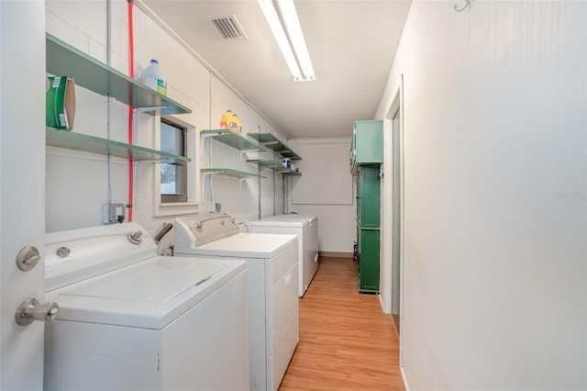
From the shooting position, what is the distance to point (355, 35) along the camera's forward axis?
2.03 meters

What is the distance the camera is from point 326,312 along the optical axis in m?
2.96

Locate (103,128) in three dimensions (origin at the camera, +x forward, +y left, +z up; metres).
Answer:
(1.46, 1.03, 0.36)

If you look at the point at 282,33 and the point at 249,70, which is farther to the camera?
the point at 249,70

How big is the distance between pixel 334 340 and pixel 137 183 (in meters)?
2.04

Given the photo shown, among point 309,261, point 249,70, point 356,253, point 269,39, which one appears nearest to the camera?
point 269,39

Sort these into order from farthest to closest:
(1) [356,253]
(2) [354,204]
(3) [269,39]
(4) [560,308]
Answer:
(2) [354,204] → (1) [356,253] → (3) [269,39] → (4) [560,308]

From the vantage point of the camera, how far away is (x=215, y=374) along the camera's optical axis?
108 centimetres

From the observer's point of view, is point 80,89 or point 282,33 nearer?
point 80,89

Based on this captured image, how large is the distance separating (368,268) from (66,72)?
3.36 m

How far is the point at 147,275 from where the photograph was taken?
1.19 meters

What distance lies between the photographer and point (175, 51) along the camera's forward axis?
205 centimetres

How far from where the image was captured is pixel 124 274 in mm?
1201

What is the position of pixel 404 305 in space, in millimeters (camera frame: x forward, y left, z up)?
(1896, -781, -768)

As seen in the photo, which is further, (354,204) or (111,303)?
(354,204)

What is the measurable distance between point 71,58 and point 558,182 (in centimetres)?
163

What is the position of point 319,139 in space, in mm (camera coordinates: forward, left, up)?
(5680, -549, 1184)

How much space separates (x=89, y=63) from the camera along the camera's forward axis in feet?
3.79

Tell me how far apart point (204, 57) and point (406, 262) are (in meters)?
2.33

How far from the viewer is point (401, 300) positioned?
2.03 meters

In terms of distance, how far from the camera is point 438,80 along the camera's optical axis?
3.90 feet

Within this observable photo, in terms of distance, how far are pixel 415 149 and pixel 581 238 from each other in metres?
1.20

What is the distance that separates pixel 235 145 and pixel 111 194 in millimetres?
1643
